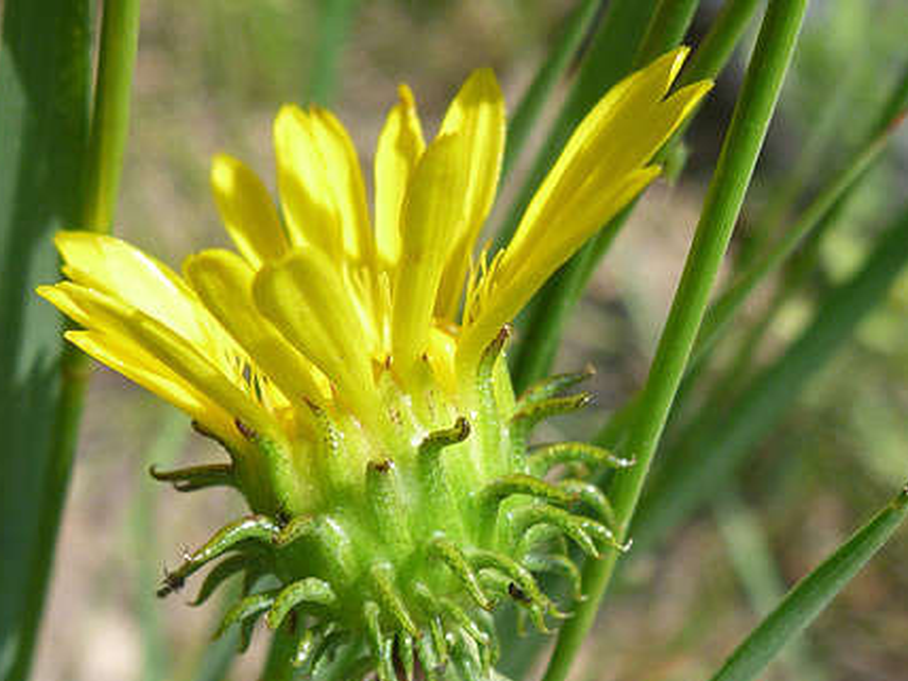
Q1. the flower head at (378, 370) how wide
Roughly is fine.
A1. 2 centimeters

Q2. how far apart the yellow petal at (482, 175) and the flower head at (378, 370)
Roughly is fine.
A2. 1 centimeter

